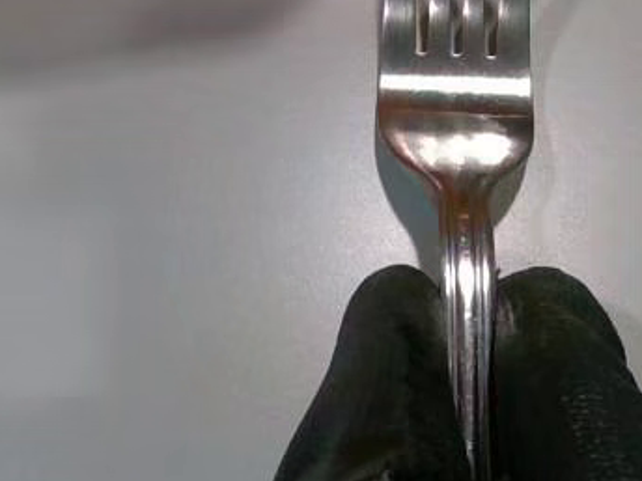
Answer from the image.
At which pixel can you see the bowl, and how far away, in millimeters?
No bowl in view.

Find the silver fork and give the pixel.
column 458, row 107

How far is the surface at column 529, row 388 from me, looking through this camera?
Around 71 millimeters.

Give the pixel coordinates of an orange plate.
Not visible.

